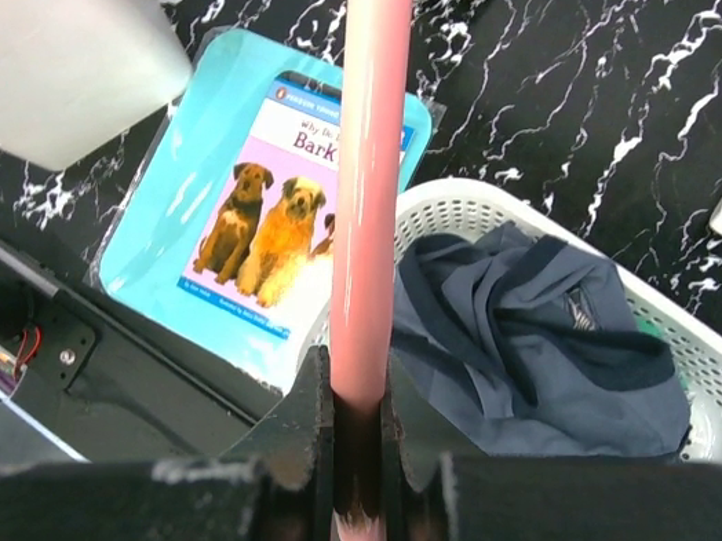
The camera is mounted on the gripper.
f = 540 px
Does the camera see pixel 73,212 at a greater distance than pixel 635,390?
yes
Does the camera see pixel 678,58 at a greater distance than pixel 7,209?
no
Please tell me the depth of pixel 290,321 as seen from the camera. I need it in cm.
The camera is 50.5 cm from pixel 290,321.
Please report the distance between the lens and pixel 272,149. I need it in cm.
Around 53.3 cm.
